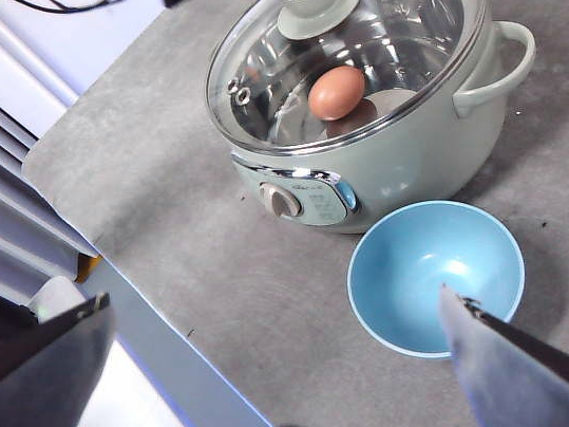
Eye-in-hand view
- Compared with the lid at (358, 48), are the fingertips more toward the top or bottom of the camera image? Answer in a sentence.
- The fingertips are nearer the bottom of the camera image than the lid at (358, 48).
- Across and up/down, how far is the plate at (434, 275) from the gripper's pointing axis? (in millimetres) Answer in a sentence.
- It's 122 millimetres right and 111 millimetres down in the gripper's frame.
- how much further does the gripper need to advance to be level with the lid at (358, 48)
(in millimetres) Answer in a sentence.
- Counting only the direction the gripper points, the lid at (358, 48) is ahead of the jaw tips by 391 millimetres.
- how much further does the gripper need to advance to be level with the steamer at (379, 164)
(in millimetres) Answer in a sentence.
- Counting only the direction the gripper points, the steamer at (379, 164) is ahead of the jaw tips by 218 millimetres.
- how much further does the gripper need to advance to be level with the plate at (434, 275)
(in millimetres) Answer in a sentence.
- Counting only the direction the gripper points, the plate at (434, 275) is ahead of the jaw tips by 222 millimetres.
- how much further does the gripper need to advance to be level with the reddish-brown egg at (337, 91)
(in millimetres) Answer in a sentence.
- Counting only the direction the gripper points, the reddish-brown egg at (337, 91) is ahead of the jaw tips by 333 millimetres.
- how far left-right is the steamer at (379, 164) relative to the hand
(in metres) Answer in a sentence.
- To be in line with the steamer at (379, 164), the fingertips should slide 0.071 metres right.
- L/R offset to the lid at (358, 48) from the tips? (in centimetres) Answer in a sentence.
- To line the gripper up with the lid at (358, 48), it needs to move 7.8 centimetres right.
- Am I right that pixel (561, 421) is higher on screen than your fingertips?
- No.
